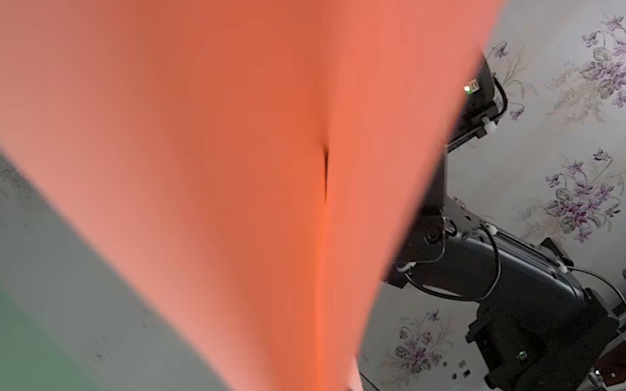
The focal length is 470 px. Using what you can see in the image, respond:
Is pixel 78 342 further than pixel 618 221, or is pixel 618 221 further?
pixel 618 221

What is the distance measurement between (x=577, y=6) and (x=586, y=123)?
0.17 m

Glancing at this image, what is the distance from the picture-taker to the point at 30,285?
606 mm

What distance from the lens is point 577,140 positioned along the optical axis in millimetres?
707

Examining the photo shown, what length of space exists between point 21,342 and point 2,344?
1.8 centimetres

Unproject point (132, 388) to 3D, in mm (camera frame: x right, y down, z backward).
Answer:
(-220, 219, -610)

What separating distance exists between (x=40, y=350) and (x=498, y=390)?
0.51 m

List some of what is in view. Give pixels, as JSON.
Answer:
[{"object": "paper", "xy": [174, 23]}]

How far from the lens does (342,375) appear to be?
10.0cm

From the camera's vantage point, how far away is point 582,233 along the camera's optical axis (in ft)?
2.44

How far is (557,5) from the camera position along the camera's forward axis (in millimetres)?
659

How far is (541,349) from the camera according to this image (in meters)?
0.46

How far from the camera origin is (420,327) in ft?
2.87

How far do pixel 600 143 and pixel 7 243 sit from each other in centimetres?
84.8

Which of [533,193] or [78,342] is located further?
[533,193]

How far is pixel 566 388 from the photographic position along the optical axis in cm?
47.1

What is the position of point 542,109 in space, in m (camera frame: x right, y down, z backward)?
(0.360, -0.128, -0.707)
